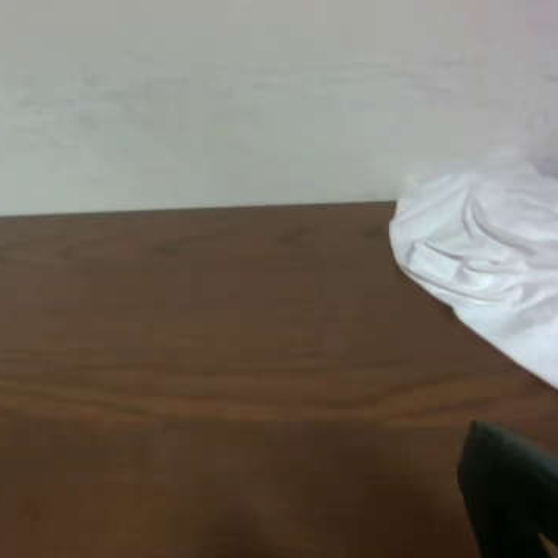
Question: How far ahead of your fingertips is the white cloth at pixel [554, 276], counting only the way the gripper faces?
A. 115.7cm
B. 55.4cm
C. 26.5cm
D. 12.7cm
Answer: C

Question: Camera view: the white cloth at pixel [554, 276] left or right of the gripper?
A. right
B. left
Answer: A

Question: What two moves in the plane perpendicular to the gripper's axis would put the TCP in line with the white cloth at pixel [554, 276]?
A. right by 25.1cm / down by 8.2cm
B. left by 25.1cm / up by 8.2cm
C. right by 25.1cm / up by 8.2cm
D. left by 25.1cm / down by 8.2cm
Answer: A

